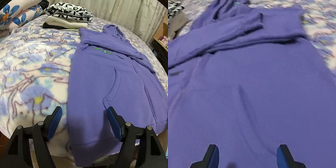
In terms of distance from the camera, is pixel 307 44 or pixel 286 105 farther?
pixel 307 44

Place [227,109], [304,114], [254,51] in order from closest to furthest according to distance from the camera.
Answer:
[304,114]
[227,109]
[254,51]

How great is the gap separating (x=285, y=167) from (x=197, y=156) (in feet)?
0.371

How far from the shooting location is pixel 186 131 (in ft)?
0.637

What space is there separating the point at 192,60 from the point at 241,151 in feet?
0.960

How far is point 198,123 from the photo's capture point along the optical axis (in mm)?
200

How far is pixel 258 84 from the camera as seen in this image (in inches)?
9.09

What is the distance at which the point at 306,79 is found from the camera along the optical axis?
208 mm

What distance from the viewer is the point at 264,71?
0.829 ft

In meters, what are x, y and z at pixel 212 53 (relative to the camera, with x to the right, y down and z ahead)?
(-0.093, -0.073, 0.369)

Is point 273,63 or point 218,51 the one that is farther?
point 218,51

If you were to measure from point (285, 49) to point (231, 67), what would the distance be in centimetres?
10.3

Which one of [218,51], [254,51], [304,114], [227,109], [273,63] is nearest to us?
[304,114]

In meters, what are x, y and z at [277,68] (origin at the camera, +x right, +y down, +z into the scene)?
(0.039, -0.025, 0.249)

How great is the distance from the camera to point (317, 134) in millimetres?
141

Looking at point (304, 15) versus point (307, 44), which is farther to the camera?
point (304, 15)

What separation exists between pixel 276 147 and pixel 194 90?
0.180 meters

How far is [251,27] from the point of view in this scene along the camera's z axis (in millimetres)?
372

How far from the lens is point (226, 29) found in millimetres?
400

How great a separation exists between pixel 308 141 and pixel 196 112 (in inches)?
6.17

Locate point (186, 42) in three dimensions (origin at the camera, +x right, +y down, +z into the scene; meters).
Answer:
(-0.188, -0.127, 0.436)

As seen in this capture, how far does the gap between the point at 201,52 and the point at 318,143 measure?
335mm

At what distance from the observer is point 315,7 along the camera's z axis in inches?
17.11
